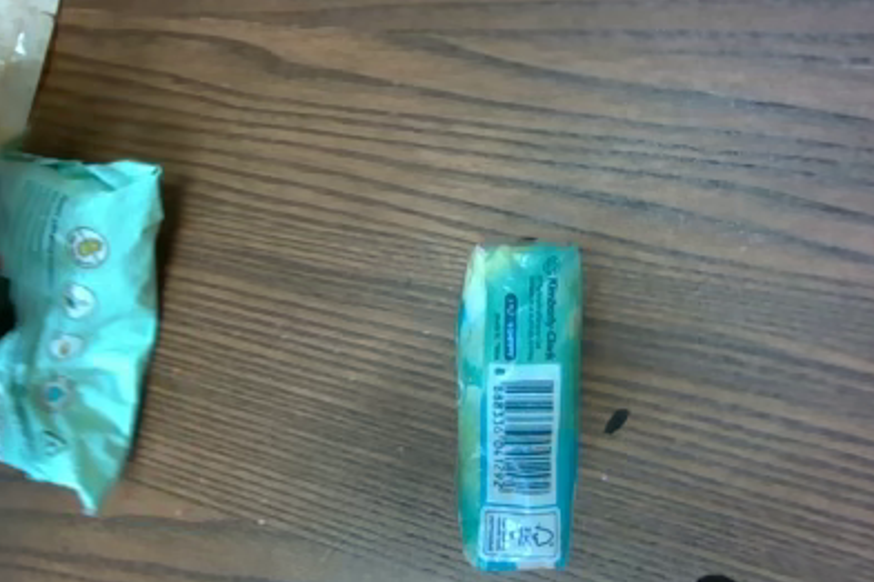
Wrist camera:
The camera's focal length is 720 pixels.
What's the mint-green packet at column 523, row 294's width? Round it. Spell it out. three centimetres
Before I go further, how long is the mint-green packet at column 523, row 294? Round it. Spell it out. seven centimetres
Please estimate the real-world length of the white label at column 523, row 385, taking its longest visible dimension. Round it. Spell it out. three centimetres
